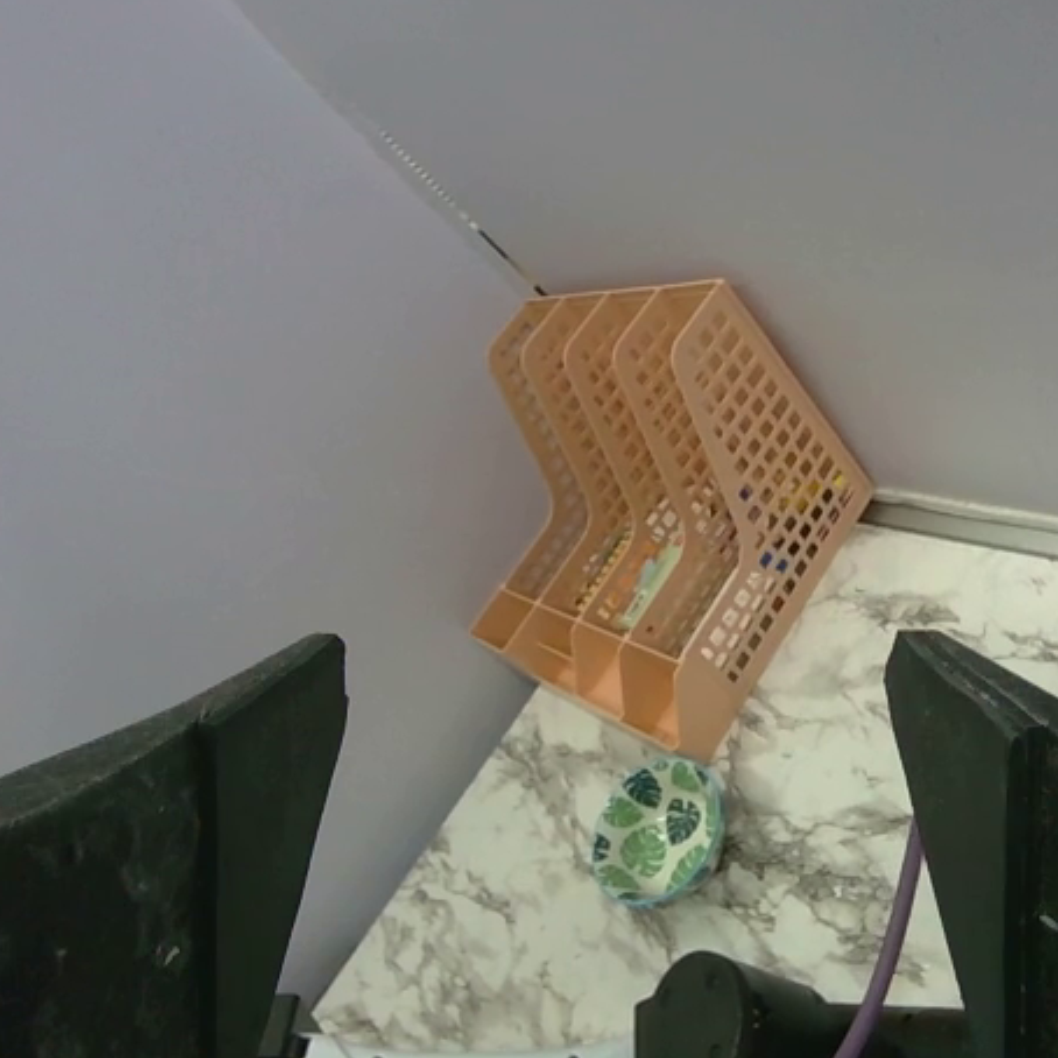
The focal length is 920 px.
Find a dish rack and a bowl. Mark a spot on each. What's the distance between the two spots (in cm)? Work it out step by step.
Dish rack: at (709, 450), depth ~ 75.6 cm
Bowl: at (658, 835), depth ~ 77.1 cm
Offset in the image plane ~ 32.4 cm
Depth offset = 77.1 - 75.6 = 1.5 cm
Distance = sqrt(offset in the image plane**2 + depth offset**2) = sqrt(32.4**2 + 1.5**2) = 32.4 cm
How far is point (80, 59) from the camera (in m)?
0.738
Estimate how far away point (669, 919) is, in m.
0.730
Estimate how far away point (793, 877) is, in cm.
68.7
